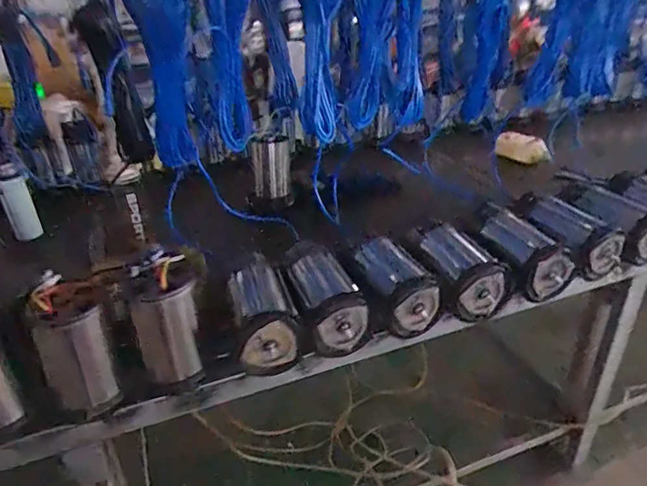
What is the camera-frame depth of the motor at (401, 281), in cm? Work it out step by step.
Opposite edges: (375, 237), (424, 332)
Real size across the view ≈ 22.2 cm
Size in pixels = √((424 - 375)² + (332 - 237)²) = 107 px
Focal length ≈ 500 px
Distance = focal length · real size / size in pixels = 500 · 22.2 / 107 = 103.7 cm
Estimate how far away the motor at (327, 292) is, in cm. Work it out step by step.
Opposite edges: (308, 241), (351, 353)
Real size across the view ≈ 24.6 cm
Size in pixels = √((351 - 308)² + (353 - 241)²) = 120 px
Distance = focal length · real size / size in pixels = 500 · 24.6 / 120 = 102.5 cm
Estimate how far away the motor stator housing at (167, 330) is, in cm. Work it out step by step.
Opposite edges: (170, 274), (181, 389)
Real size across the view ≈ 20.2 cm
Size in pixels = √((181 - 170)² + (389 - 274)²) = 116 px
Distance = focal length · real size / size in pixels = 500 · 20.2 / 116 = 87.1 cm
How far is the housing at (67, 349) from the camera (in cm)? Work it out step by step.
Opposite edges: (50, 269), (90, 412)
Real size across the view ≈ 24.8 cm
Size in pixels = √((90 - 50)² + (412 - 269)²) = 148 px
Distance = focal length · real size / size in pixels = 500 · 24.8 / 148 = 83.8 cm
